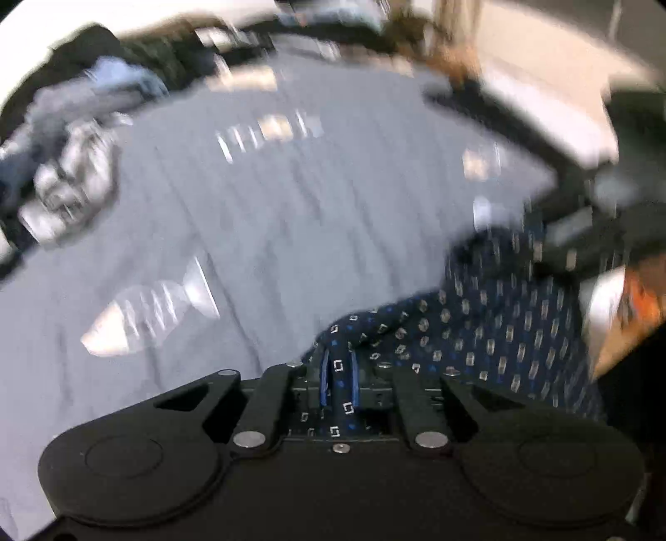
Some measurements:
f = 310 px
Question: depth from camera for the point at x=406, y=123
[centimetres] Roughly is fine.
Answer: About 53 centimetres

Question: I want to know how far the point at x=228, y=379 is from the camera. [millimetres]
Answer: About 93 millimetres

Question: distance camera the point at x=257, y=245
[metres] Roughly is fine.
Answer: About 0.30 metres

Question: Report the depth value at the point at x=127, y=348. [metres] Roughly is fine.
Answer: About 0.21 metres

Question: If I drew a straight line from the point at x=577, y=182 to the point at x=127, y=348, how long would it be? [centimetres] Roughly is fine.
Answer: About 39 centimetres

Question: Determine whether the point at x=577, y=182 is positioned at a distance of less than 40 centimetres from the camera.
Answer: Yes

